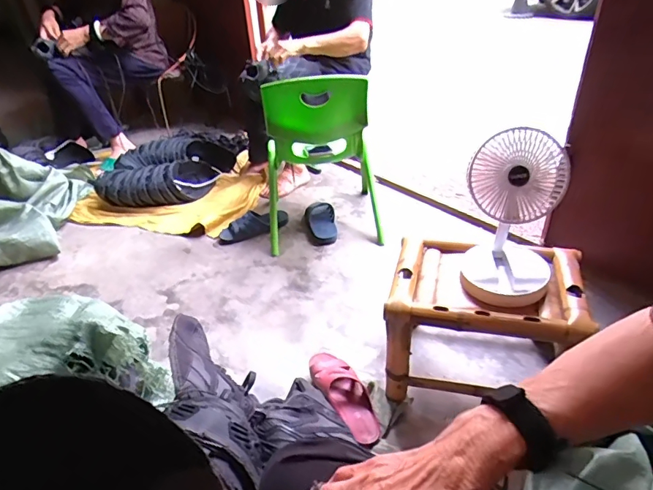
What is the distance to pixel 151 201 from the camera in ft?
5.755

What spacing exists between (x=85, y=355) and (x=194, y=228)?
0.814 m

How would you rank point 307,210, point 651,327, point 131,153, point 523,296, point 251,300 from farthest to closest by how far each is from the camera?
point 131,153
point 307,210
point 251,300
point 523,296
point 651,327

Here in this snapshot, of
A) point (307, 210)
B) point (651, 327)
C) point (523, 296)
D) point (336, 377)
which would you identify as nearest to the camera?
point (651, 327)

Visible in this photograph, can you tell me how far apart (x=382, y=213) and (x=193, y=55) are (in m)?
1.310

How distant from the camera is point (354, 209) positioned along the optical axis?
5.517 feet

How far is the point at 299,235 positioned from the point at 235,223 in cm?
22.5

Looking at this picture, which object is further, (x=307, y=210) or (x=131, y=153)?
(x=131, y=153)

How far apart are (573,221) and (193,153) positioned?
4.730 feet

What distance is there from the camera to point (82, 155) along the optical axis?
220.1cm

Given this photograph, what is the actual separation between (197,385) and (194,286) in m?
0.823

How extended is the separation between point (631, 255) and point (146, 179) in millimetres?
1697

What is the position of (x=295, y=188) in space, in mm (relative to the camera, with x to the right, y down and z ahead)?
(-125, -230, 1862)

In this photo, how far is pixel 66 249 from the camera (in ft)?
5.250

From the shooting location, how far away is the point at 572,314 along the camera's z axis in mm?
810

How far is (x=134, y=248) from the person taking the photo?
5.212 feet

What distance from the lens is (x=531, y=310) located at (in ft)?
2.771

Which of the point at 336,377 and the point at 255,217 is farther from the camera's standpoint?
the point at 255,217

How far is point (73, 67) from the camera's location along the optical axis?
77.46 inches

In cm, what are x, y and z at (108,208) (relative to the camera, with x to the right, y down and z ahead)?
(-85.4, -14.5, 180.0)

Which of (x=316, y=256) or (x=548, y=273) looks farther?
(x=316, y=256)

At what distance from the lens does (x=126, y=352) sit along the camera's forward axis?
0.847m

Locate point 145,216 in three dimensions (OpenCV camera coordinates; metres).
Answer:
(-0.683, -0.109, 1.735)
